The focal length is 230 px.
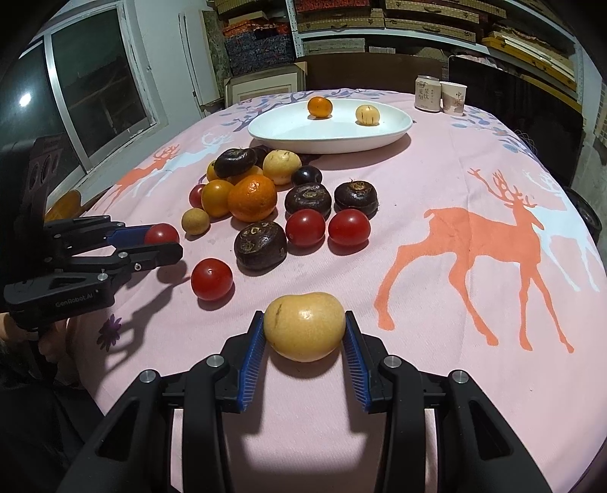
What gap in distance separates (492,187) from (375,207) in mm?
170

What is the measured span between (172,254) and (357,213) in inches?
5.58

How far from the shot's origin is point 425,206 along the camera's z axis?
0.195 m

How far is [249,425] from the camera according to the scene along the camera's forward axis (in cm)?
10.0

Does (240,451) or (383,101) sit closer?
(240,451)

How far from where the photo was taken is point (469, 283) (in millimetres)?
139

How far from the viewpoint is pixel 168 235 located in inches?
6.32

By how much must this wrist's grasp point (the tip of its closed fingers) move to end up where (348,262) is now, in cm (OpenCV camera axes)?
(2.9, -3.4, 3.8)

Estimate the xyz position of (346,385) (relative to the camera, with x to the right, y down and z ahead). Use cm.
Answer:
(2.2, 6.8, 11.2)

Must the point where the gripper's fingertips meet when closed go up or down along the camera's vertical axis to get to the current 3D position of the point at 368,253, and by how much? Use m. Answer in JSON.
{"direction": "up", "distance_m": 0.040}

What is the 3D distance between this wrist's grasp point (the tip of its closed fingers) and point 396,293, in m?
0.061

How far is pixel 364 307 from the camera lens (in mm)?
142

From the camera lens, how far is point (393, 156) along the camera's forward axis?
268 mm

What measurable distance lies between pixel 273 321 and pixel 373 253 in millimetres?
99

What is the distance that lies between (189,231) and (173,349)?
117 millimetres

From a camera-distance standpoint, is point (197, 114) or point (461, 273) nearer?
point (461, 273)

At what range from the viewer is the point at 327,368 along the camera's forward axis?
0.394ft

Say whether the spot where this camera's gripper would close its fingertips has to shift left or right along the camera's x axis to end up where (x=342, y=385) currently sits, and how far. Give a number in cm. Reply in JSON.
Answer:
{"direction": "right", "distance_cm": 1.9}

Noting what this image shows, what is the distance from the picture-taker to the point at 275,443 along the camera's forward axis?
0.093 metres

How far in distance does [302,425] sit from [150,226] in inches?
7.45

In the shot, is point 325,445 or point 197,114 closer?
point 325,445

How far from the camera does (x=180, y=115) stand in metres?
1.206

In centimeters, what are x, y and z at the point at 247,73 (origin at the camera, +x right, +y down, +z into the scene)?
(-43.9, -141.0, 131.9)

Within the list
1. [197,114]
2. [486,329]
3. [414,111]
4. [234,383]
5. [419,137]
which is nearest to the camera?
[234,383]

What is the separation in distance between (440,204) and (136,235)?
10.82 inches

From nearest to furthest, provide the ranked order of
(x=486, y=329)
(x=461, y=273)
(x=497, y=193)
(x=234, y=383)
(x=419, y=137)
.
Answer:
(x=234, y=383) → (x=486, y=329) → (x=461, y=273) → (x=497, y=193) → (x=419, y=137)

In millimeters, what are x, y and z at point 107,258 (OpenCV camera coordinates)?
(-126, 0, 109)
